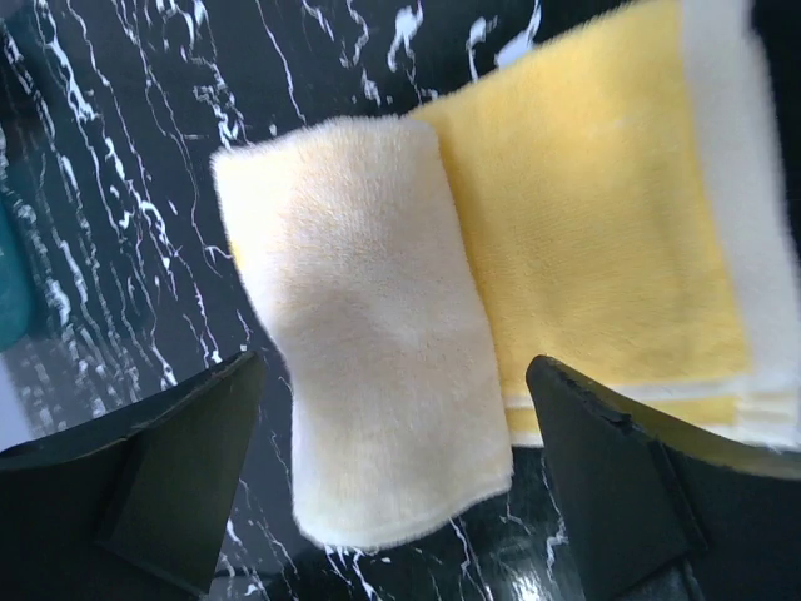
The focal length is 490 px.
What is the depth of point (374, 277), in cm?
15.6
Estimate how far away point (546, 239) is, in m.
0.159
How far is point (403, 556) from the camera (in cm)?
25.1
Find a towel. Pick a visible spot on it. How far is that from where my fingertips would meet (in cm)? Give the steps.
Where the fingertips would meet: pixel (396, 368), depth: about 14.9 cm
Towel: pixel (338, 209), depth: about 15.1 cm
Ahead = object depth - fingertip depth = 15.1 - 14.9 = 0.2 cm
Right of the fingertips: about -1.8 cm
Down from the fingertips: about -4.9 cm
Straight-line distance = sqrt(ahead^2 + right^2 + down^2) = sqrt(0.2^2 + (-1.8)^2 + (-4.9)^2) = 5.2 cm
